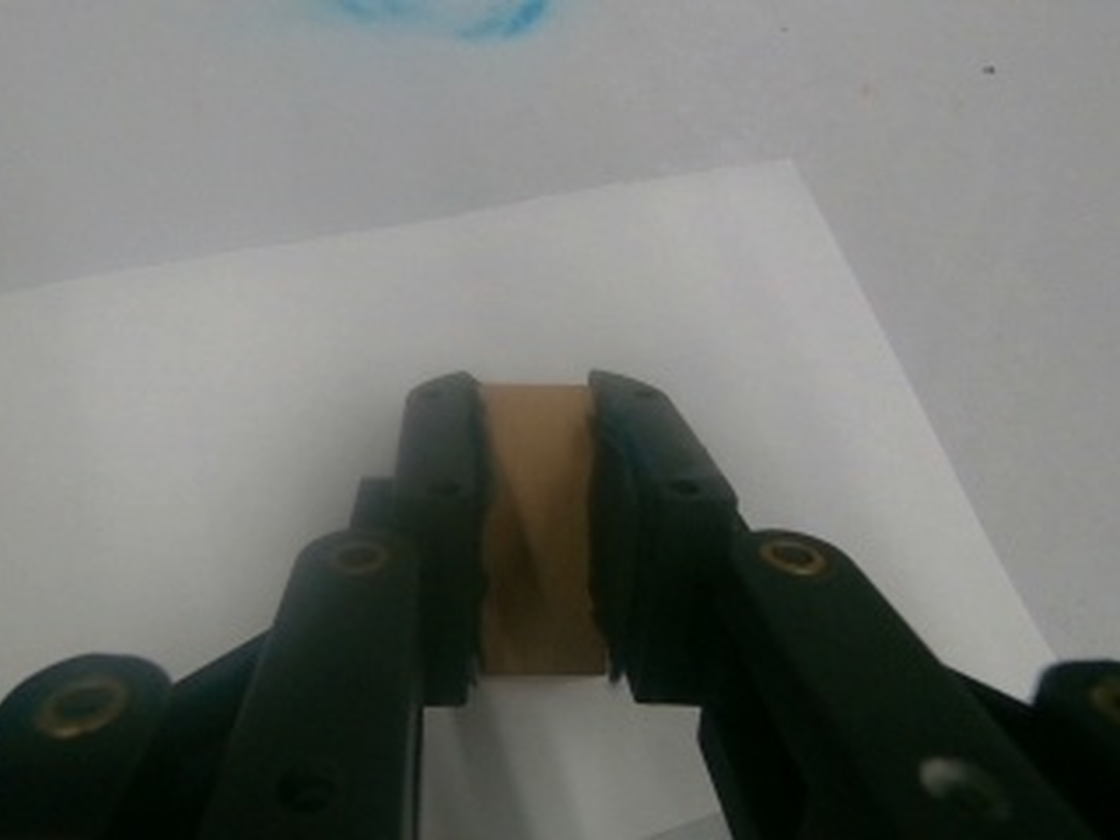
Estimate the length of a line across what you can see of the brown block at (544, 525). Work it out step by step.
True span ≈ 3.6 cm
Endpoints: (544, 386), (544, 673)
Span in the image = 673 - 386 = 287 px
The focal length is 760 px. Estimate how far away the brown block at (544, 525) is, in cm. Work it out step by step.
Distance from the camera = focal length × true span / span in the image = 760 × 3.6 / 287 = 9.5 cm
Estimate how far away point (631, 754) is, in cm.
10.3
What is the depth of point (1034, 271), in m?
0.140
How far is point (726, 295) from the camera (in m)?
0.131
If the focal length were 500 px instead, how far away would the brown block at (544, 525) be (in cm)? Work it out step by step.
Distance from the camera = focal length × true span / span in the image = 500 × 3.6 / 287 = 6.3 cm
